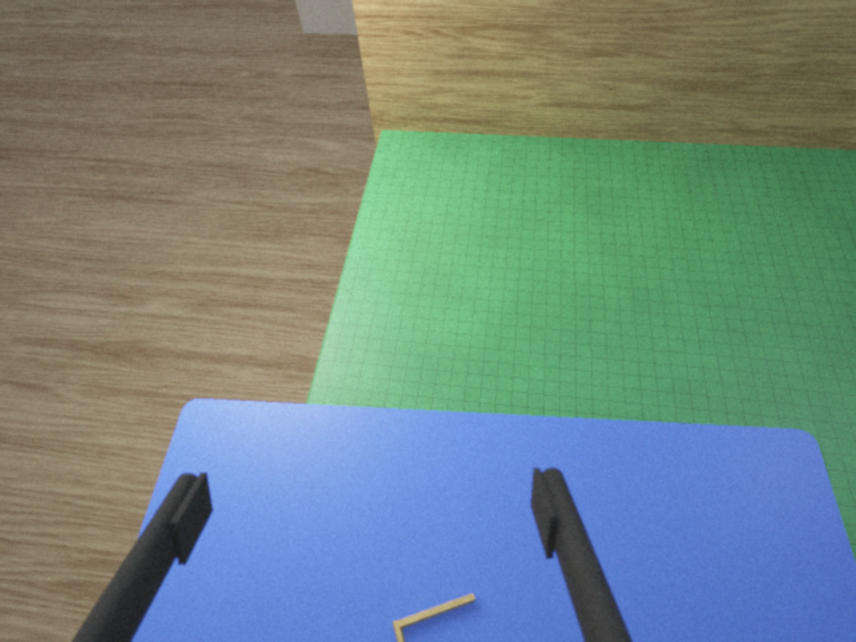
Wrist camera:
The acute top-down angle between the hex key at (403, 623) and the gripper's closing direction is 17 deg.
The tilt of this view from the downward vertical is 33 deg.
